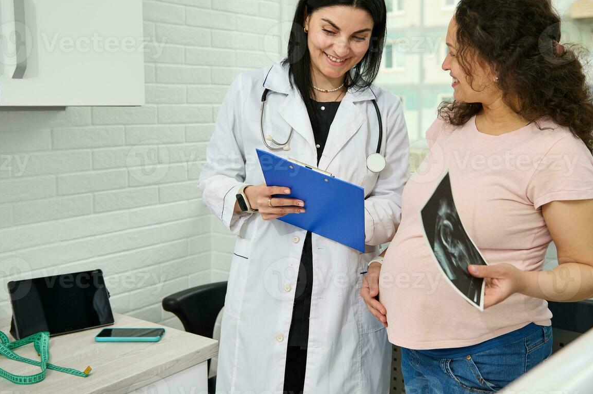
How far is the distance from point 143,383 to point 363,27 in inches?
44.3

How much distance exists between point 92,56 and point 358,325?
1.09 metres

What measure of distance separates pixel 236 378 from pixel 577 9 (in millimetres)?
1663

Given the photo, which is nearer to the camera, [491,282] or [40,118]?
[491,282]

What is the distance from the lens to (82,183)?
219 centimetres

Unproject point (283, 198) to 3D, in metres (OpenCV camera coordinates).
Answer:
(-0.03, 0.00, 1.44)

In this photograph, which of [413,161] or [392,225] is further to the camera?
[413,161]

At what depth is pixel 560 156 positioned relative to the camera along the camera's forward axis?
42.0 inches

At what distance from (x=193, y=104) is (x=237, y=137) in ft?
3.30

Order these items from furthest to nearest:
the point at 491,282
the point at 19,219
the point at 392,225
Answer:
the point at 19,219 > the point at 392,225 > the point at 491,282

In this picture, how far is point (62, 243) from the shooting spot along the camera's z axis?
215 centimetres

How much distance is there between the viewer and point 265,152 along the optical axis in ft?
4.35

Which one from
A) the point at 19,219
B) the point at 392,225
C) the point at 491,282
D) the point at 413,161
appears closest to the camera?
the point at 491,282

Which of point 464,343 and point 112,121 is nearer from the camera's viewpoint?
point 464,343

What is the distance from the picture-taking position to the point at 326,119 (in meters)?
1.62

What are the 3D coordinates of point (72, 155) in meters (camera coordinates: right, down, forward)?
(-0.80, -0.15, 2.15)

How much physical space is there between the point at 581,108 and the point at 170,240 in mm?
1850

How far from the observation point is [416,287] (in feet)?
4.02

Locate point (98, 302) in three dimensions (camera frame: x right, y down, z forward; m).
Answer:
(-0.65, 0.35, 1.99)

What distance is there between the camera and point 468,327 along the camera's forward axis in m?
1.18

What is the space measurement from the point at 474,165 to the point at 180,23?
5.48 ft

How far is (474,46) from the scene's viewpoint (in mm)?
1174

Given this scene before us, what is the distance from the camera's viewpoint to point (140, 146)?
2.38 metres
